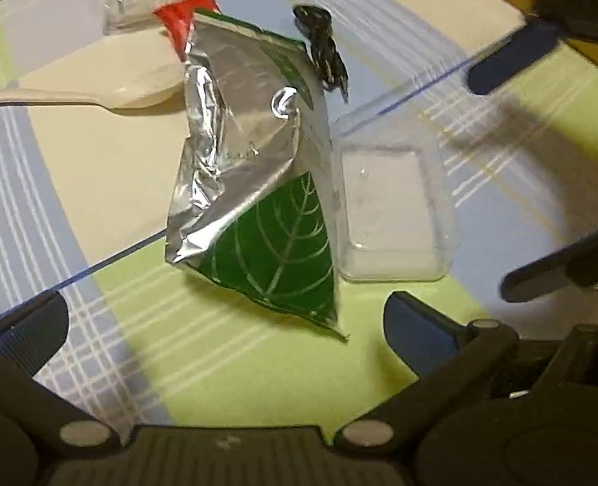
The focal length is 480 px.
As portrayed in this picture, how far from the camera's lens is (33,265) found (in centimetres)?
22.5

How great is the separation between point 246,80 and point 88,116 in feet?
0.370

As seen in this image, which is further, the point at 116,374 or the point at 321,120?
the point at 321,120

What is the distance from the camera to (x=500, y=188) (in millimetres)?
268

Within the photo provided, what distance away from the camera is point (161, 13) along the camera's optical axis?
291 mm

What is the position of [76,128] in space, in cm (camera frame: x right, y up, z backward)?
(-13.7, 6.9, -27.1)

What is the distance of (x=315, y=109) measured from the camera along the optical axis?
0.245m

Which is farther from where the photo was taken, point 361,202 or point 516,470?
point 361,202

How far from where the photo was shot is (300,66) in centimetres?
26.7

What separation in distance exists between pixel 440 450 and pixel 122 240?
8.27 inches

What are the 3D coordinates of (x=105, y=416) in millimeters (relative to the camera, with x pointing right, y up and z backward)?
(-82, -80, -194)

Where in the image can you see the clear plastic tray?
[391, 212]

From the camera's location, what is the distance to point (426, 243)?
0.812ft

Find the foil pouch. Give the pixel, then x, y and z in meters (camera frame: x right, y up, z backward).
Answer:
(264, 179), at (-0.015, 0.027, -0.204)

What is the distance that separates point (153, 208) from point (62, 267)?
5.8 centimetres

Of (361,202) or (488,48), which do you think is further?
(488,48)

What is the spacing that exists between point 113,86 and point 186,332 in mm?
176

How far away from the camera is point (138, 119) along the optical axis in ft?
0.909

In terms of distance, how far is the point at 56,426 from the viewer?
0.061 metres
